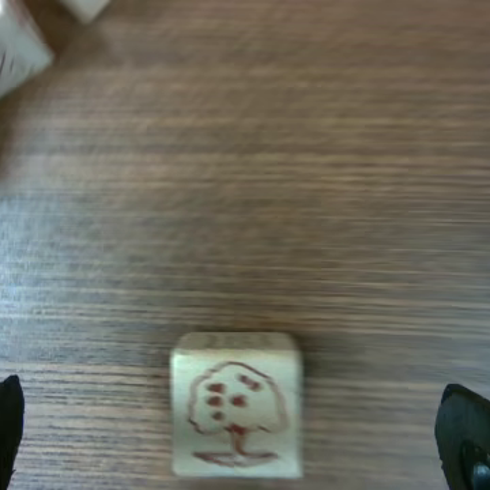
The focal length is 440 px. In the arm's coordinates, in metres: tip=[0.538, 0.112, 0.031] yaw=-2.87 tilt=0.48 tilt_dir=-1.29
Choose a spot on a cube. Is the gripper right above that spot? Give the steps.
Cube: pixel (236, 369)
Spot straight below the gripper: (229, 391)
Gap right in the image ≈ 0.001 m
Gap up in the image ≈ 0.005 m
Image right, in the arm's axes = (cos(yaw), sin(yaw)) = (cos(-2.87), sin(-2.87)) = (-0.963, -0.268)
Image up, in the arm's axes = (-sin(yaw), cos(yaw)) = (0.268, -0.963)
Move = gap right * image right + gap up * image up = 0.001 * (-0.963, -0.268) + 0.005 * (0.268, -0.963) = (0.000, -0.005) m
New position = tip + move = (0.538, 0.112) + (0.000, -0.005) = (0.538, 0.107) m
Length of the move = sqrt(0.000^2 + (-0.005)^2) = 0.005 m
Lined up (within 0.02 m)? 0.005 < 0.02, so yes
